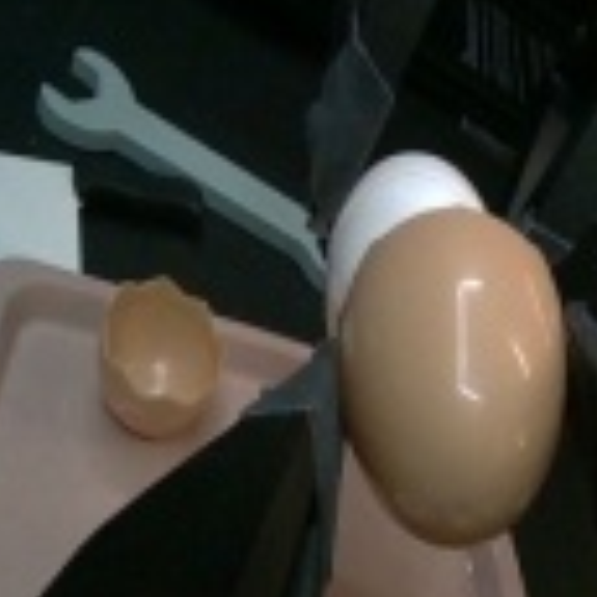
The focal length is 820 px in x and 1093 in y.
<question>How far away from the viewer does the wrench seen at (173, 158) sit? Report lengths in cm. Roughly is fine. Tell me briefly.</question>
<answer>Roughly 39 cm.</answer>
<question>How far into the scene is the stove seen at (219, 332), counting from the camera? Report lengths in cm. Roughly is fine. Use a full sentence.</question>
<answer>This image doesn't seem to have a stove in it.</answer>
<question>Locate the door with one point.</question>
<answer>I can't find the door in this picture.</answer>
